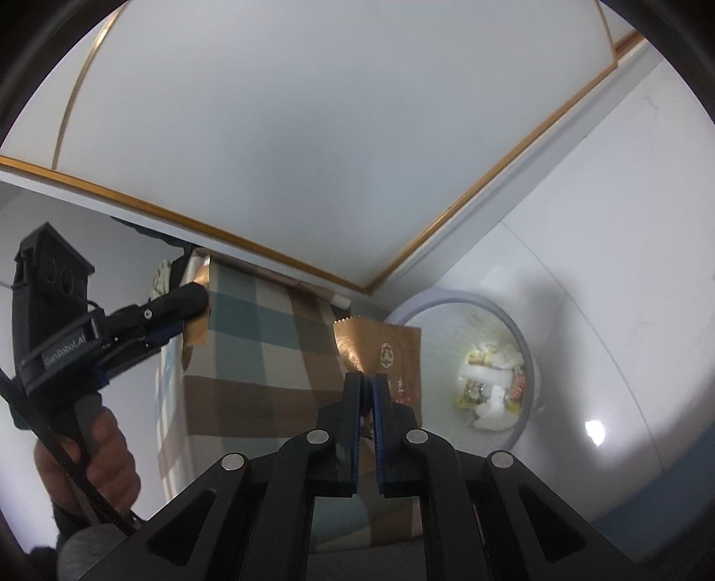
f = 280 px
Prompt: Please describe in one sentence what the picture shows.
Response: A gripper holds a brown packet near a round bin on a pale floor, beside checked fabric and white panels, while a hand at the left holds another gripper device.

Prompt: Tell me the distance between the spot at (253, 256) and the round trash bin at (527, 358).
Response: 33.8 cm

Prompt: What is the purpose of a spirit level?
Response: A spirit level is used to check whether a surface is horizontal or vertical.

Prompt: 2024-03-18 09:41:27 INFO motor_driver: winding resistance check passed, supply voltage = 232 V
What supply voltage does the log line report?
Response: 232 V

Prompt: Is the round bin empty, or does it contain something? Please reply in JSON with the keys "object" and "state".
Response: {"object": "round bin", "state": "contains something"}

Prompt: How far does the round trash bin at (527, 358) lie from the point of view of this shot?
Response: 20.9 cm

Prompt: What depth would a depth sensor at the camera report for the spot at (422, 481)?
Response: 6.5 cm

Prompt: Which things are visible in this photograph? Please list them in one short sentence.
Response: The photograph shows gripper jaws, a brown packet, a round bin, checked fabric, white panels with gold-coloured trim, a pale floor, and a hand holding a second gripper device.

